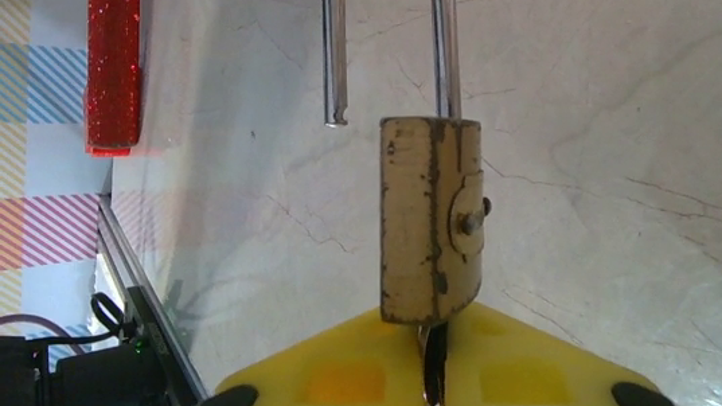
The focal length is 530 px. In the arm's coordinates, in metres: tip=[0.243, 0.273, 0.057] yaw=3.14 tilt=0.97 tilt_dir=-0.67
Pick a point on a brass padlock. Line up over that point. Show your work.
Brass padlock: at (430, 219)
Spot straight below the gripper: (587, 282)
Gap right in the picture ≈ 0.019 m, after correcting for the viewing angle (in raw pixels, the point is left of the landing spot)
Gap up in the picture ≈ 0.021 m
Picture right, in the arm's axes = (cos(yaw), sin(yaw)) = (cos(3.14), sin(3.14)) = (-1.000, 0.002)
Picture up, in the arm's axes = (-sin(yaw), cos(yaw)) = (-0.002, -1.000)
Move = gap right × picture right + gap up × picture up = 0.019 × (-1.000, 0.002) + 0.021 × (-0.002, -1.000) = (-0.019, -0.021) m
Goal = tip + move = (0.243, 0.273) + (-0.019, -0.021) = (0.224, 0.252) m
Distance to move = √((-0.019)² + (-0.021)²) = 0.028 m
Lined up before the move (within 0.02 m)? 0.028 ≥ 0.02, so no
